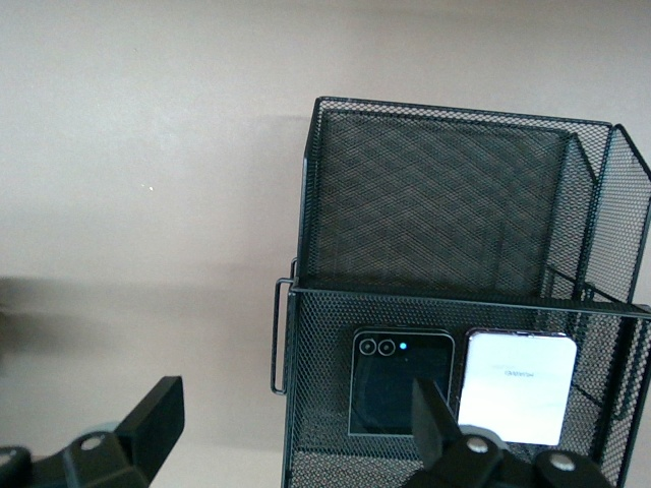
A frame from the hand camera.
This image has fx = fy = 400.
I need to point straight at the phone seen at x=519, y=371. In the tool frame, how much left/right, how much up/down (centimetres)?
Right: 14.7 centimeters, down: 4.2 centimeters

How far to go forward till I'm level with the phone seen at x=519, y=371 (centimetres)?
Roughly 10.6 centimeters

